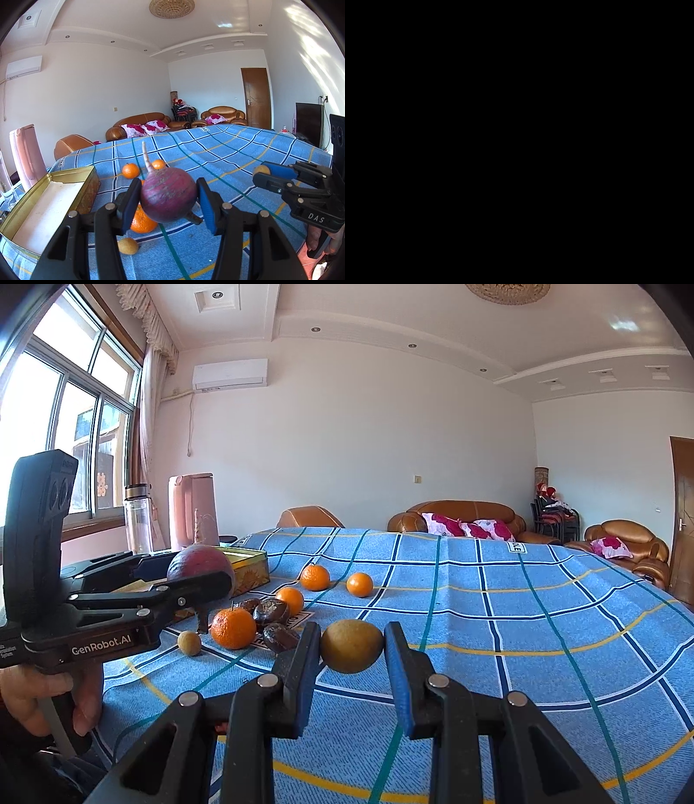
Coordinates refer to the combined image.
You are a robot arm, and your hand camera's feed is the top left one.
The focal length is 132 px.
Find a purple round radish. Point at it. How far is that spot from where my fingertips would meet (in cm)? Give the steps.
Where the fingertips would meet: pixel (168, 181), depth ≈ 13.1 cm
Purple round radish: pixel (168, 195), depth ≈ 9.2 cm
Forward = object depth - fingertip depth = 9.2 - 13.1 = -3.9 cm
Right of the fingertips ≈ 0.0 cm
Down from the fingertips ≈ 0.0 cm
Distance = √(forward² + right² + down²) = √((-3.9)² + 0.0² + 0.0²) = 3.9 cm
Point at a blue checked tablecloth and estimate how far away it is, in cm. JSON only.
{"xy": [215, 155], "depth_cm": 40.0}
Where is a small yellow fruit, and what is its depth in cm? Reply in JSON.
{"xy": [128, 246], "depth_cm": 12.3}
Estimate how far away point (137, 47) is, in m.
2.818
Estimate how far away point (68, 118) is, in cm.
191.4
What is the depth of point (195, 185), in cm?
10.9
